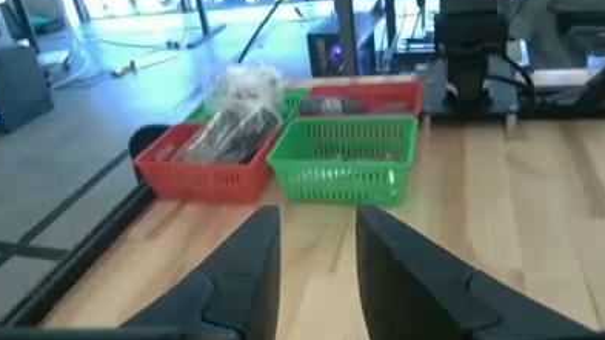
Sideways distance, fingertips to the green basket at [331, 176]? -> Right 4.4 centimeters
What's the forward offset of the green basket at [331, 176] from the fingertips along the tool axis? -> 37.9 centimeters
